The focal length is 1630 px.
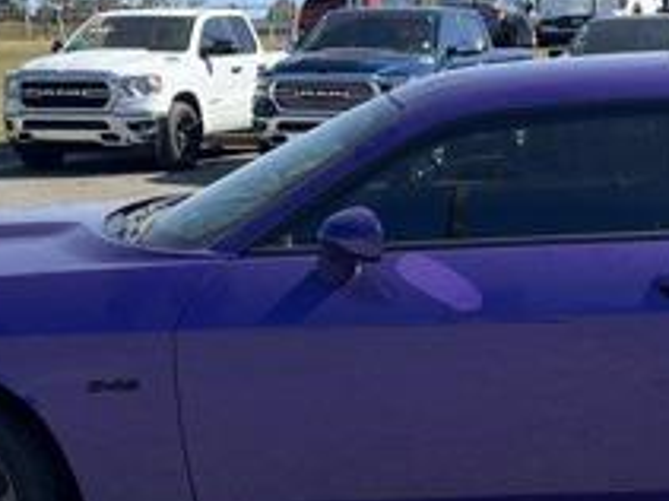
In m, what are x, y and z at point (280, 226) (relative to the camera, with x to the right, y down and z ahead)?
(-0.14, -0.06, 4.34)

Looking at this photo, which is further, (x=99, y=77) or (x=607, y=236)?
(x=99, y=77)

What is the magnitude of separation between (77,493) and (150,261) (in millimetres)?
643

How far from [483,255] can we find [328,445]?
2.08ft

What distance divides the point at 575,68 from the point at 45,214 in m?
1.87

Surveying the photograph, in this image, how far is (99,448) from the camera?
4.29 metres

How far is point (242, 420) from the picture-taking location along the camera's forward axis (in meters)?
4.21

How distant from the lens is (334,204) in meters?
4.32

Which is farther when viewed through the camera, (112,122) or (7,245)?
(112,122)

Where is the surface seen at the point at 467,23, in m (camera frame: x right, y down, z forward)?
(1.50, -2.53, 18.35)

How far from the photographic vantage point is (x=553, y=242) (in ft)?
13.9

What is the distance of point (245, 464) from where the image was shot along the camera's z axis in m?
4.24

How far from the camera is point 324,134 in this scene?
4.73 m

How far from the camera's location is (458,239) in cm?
427

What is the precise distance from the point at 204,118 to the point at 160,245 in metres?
14.2

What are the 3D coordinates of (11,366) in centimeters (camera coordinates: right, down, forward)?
(-82, 30, 429)

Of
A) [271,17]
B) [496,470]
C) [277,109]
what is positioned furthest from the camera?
[271,17]

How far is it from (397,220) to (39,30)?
65193 millimetres

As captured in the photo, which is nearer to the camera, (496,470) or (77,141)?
(496,470)

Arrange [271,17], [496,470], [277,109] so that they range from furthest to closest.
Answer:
[271,17] → [277,109] → [496,470]

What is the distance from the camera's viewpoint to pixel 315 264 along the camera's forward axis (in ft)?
13.9

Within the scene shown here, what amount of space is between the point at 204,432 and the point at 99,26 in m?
15.6

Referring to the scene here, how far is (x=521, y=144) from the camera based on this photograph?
4.38 metres
